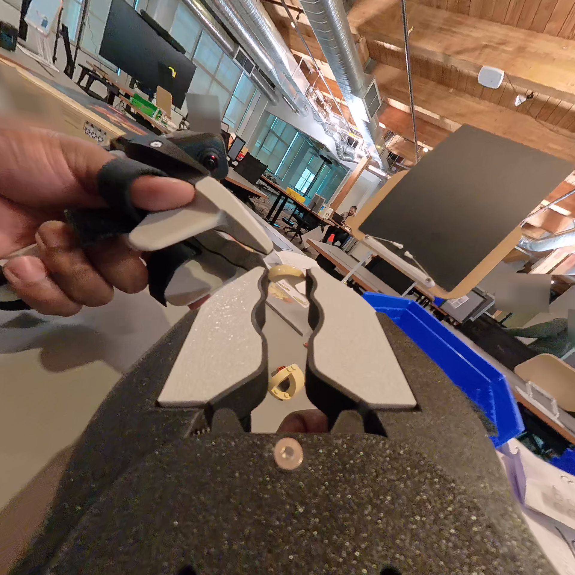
Operator: Can you tell how far pixel (379, 39) is from the camera?
A. 313 centimetres B. 451 centimetres
Robot: A.
Operator: Okay, how far behind pixel (165, 227) does pixel (518, 58) sit?
A. 369 centimetres B. 235 centimetres
Robot: B.
Operator: how far past pixel (80, 133) is pixel (440, 114), depth-wise
A. 221 centimetres B. 92 centimetres C. 343 centimetres D. 142 centimetres
Robot: C.
Operator: closer to camera: pixel (423, 141) or pixel (511, 130)?
A. pixel (423, 141) B. pixel (511, 130)
Robot: B.
